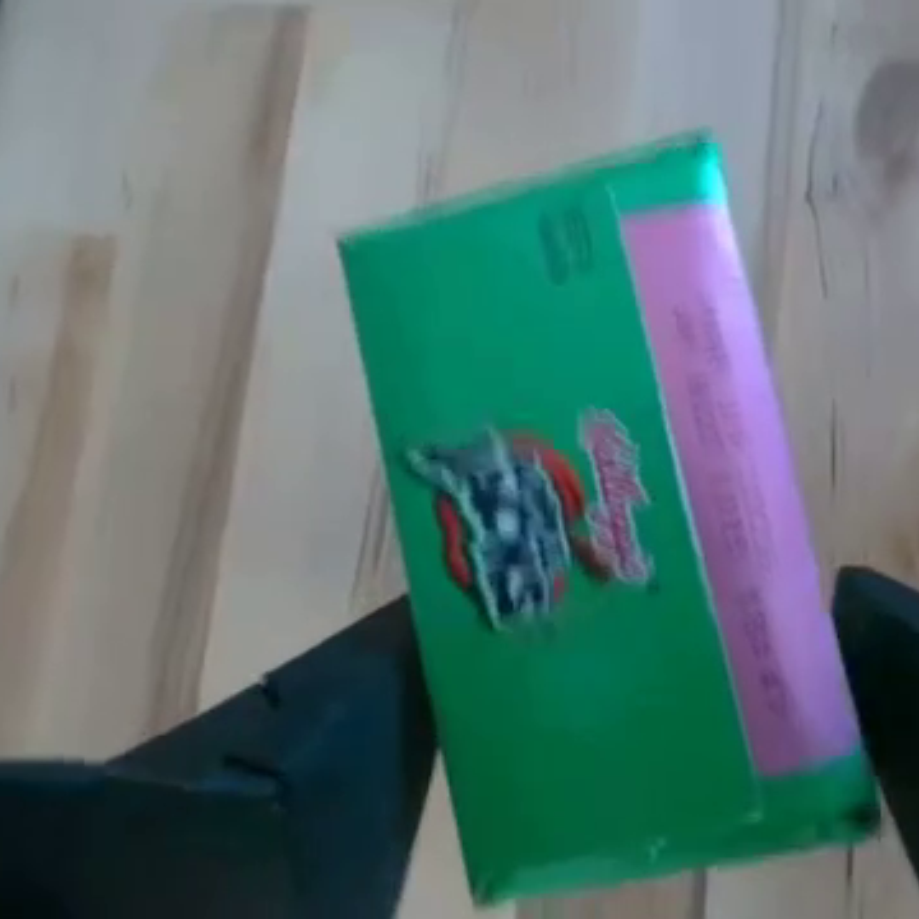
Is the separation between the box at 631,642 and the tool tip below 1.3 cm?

no

